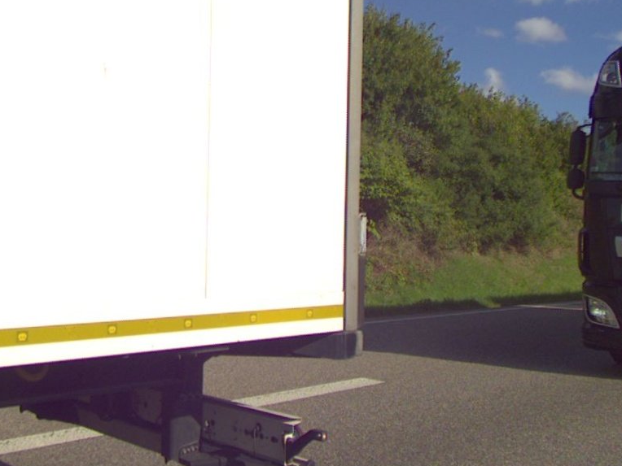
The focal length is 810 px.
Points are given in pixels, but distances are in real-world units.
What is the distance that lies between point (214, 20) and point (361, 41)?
2.63ft

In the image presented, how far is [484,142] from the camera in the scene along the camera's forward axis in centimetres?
3662

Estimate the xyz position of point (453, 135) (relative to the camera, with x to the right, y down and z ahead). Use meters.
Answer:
(5.44, -3.77, 34.04)

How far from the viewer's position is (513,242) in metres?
34.4

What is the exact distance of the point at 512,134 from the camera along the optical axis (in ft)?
131

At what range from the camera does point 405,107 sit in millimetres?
34456

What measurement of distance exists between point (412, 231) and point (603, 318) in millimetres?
18077

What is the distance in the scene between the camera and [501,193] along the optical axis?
110 ft

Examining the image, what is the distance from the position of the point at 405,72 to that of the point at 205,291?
3119 cm

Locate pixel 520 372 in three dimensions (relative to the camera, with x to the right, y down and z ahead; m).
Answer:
(2.25, 1.48, 9.58)

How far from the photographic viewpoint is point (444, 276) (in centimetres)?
2659

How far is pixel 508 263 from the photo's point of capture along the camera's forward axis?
1242 inches

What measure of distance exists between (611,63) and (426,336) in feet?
15.1

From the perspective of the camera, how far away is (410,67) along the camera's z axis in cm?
3305

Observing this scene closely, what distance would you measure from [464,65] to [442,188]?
5749mm

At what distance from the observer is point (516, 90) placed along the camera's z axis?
1885 inches

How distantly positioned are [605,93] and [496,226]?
21373 mm

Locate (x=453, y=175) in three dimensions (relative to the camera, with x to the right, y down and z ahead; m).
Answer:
(5.24, -2.16, 32.83)
